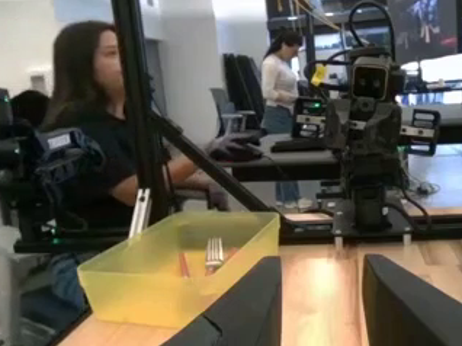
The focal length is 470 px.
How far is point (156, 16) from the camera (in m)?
5.024
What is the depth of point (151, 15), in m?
4.992
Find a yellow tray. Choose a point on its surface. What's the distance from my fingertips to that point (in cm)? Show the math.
Where the fingertips would meet: at (327, 272), depth ≈ 10.9 cm
Yellow tray: at (138, 290), depth ≈ 54.5 cm
Forward = object depth - fingertip depth = 54.5 - 10.9 = 43.6 cm
Right of the fingertips ≈ -17.7 cm
Down from the fingertips ≈ 9.5 cm
Distance = √(forward² + right² + down²) = √(43.6² + (-17.7)² + 9.5²) = 48.0 cm
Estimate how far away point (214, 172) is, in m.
0.766
